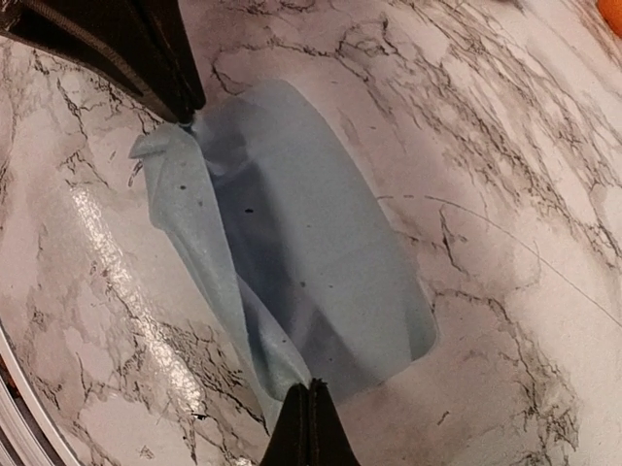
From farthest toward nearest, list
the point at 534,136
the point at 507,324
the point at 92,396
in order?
the point at 534,136 > the point at 507,324 > the point at 92,396

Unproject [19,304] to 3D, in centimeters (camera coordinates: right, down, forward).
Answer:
(-12.9, 3.3, 11.2)

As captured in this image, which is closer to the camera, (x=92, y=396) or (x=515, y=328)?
(x=92, y=396)

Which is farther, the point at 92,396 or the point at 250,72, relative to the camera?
the point at 250,72

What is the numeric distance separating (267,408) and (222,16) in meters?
0.186

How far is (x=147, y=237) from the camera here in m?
0.125

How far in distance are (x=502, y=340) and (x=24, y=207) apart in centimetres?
23.6

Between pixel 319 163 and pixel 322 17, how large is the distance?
0.086 meters

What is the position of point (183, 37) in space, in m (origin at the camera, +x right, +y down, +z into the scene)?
(-0.031, -0.050, 0.073)

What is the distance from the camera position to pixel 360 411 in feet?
0.405

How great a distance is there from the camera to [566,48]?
183 millimetres

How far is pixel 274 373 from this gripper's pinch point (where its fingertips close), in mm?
14

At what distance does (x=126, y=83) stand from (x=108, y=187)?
60 mm

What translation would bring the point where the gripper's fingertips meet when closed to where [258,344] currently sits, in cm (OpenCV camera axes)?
(-1.5, -1.6, 0.7)

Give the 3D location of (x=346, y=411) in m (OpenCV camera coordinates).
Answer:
(0.018, 0.074, 0.123)

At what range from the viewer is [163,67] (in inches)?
2.93

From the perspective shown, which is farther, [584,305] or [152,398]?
[584,305]

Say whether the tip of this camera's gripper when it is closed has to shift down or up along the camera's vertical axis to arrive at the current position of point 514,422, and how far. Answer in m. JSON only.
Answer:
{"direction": "down", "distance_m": 0.047}

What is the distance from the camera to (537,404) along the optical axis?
0.435ft

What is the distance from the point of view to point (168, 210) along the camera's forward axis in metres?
0.106

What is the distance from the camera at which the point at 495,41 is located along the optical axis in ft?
0.553

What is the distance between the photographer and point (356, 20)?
0.511 ft

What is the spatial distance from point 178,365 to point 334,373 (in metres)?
0.062

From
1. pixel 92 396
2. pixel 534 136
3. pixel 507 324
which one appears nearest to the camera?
pixel 92 396

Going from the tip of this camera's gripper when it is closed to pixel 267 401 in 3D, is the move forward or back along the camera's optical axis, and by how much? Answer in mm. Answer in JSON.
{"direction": "forward", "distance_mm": 24}

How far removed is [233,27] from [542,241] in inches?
7.70

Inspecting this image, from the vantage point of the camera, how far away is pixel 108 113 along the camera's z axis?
13.2 cm
